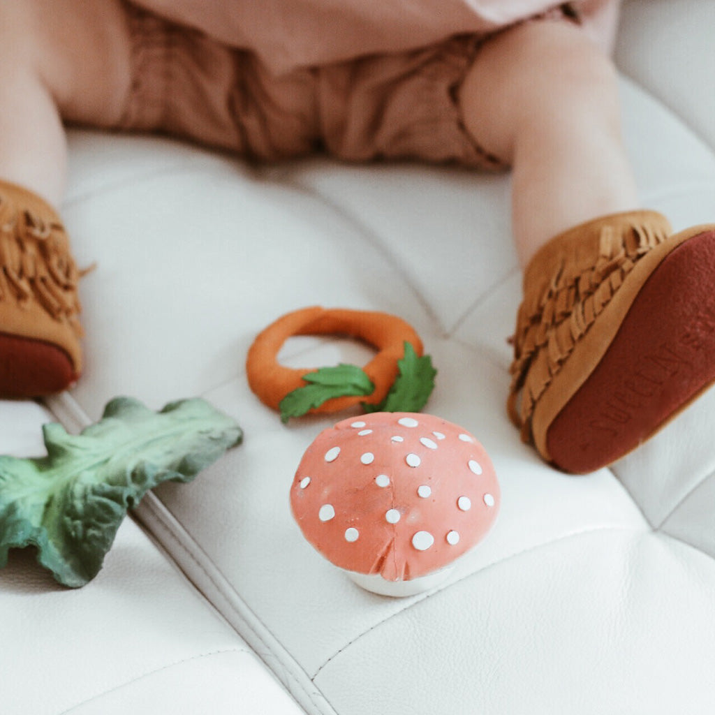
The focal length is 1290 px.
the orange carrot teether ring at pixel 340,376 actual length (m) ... 0.073
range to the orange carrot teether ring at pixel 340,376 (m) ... 0.505
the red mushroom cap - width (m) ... 0.069
